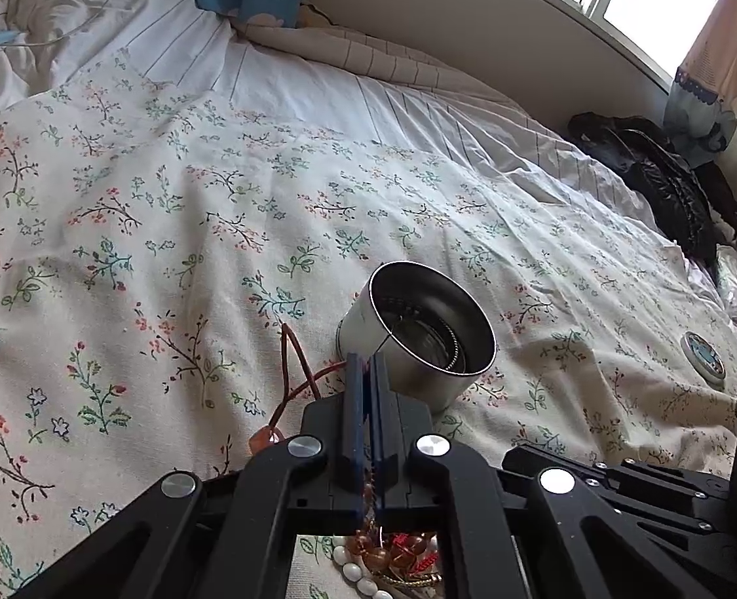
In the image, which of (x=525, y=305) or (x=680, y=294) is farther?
(x=680, y=294)

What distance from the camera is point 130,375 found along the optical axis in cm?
19.0

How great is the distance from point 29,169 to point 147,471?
0.251 metres

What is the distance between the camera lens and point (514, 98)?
1070 mm

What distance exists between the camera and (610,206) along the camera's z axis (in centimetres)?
81.5

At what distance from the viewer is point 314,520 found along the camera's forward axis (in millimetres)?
69

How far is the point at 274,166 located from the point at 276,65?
1.338 ft

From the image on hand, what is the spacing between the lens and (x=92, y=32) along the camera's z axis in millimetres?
366

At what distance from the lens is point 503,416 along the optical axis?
10.93 inches

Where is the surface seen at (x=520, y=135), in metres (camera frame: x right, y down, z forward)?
(0.346, -0.361, 0.811)

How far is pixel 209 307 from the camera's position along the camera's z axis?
0.769 ft

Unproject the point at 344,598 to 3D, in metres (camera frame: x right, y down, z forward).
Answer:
(-0.009, 0.132, 0.142)

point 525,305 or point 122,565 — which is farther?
point 525,305

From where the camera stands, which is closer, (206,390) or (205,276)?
(206,390)

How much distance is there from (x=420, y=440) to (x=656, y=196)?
1.108 metres

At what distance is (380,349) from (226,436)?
10.0 centimetres

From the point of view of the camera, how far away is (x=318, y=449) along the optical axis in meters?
0.081

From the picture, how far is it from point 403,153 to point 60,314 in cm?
51.7

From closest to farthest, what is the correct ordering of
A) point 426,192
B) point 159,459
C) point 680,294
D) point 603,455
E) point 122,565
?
point 122,565
point 159,459
point 603,455
point 426,192
point 680,294

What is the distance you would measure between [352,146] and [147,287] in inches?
14.65

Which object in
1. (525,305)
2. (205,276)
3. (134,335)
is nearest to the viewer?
(134,335)

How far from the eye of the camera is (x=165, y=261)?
0.868 feet

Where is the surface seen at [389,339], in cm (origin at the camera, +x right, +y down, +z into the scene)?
(1.2, 2.3, 22.9)
